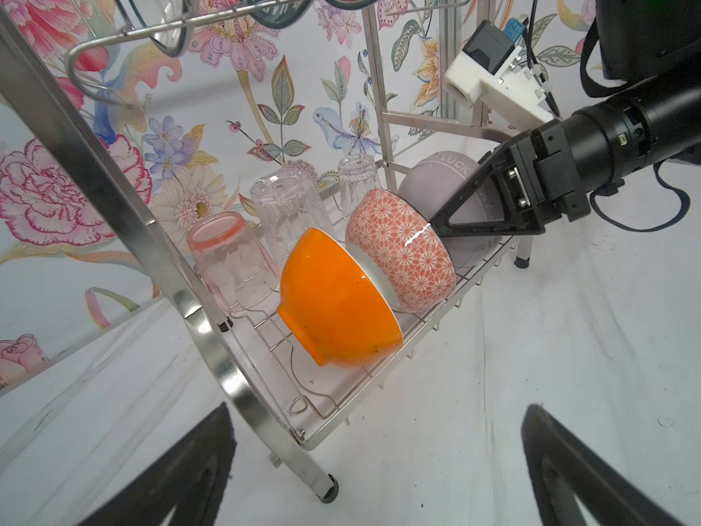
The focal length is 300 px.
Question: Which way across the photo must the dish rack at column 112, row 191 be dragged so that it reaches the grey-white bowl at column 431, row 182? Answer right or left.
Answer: Right.

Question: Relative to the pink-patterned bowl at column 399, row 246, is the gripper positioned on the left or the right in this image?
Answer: Left.

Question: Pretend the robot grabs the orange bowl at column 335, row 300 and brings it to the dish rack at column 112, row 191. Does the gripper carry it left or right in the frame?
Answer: Left.

